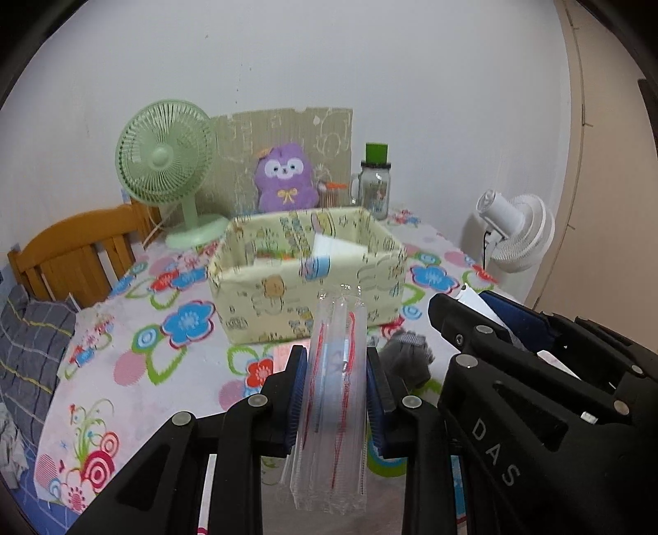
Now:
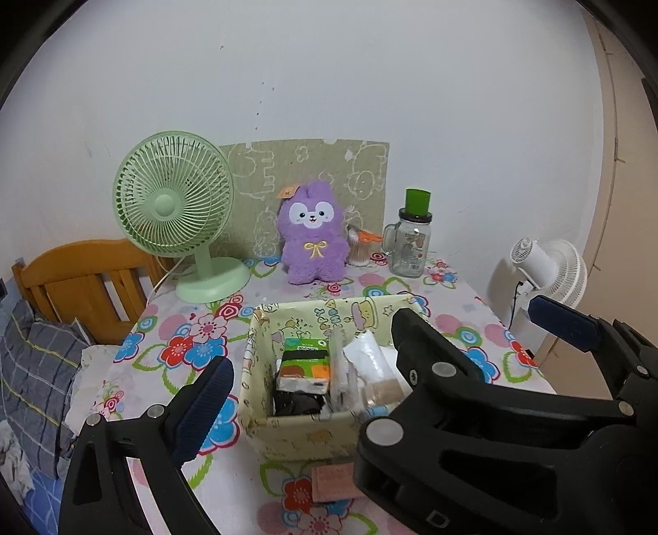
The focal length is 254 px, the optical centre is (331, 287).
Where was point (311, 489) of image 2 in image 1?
[273, 366]
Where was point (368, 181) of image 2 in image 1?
[335, 142]
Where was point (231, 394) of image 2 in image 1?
[209, 301]
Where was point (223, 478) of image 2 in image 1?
[193, 365]
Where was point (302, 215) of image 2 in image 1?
[276, 169]
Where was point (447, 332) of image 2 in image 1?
[407, 254]
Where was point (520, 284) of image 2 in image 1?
[488, 233]
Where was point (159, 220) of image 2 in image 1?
[155, 170]
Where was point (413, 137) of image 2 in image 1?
[374, 103]
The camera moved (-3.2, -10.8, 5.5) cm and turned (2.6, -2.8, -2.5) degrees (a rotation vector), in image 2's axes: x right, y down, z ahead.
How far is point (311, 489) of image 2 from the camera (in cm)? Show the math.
Same point in image 1: (273, 366)
Lens distortion: too large to triangulate
Depth by eye ~ 18.9 cm
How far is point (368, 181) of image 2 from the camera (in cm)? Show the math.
Same point in image 1: (335, 142)
Lens distortion: too large to triangulate
Depth by eye ~ 55.8 cm
